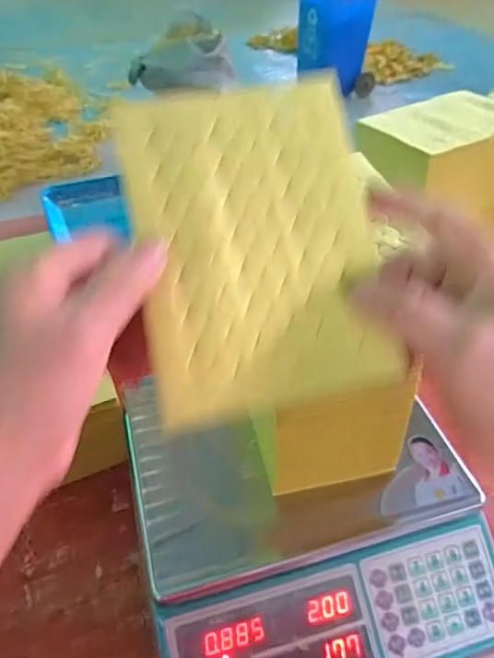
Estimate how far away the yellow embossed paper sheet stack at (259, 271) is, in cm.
25.2
